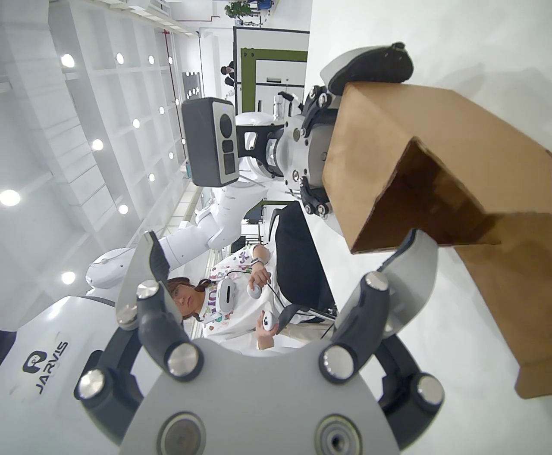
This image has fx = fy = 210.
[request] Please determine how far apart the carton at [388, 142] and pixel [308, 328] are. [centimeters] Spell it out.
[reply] Ninety-two centimetres
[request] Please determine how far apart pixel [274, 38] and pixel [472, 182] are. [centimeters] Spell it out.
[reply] One hundred sixty-nine centimetres
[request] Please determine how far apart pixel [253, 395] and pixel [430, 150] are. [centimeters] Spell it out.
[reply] Ten centimetres
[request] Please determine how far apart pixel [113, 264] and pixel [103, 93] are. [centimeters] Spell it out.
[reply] Five hundred eighty-one centimetres
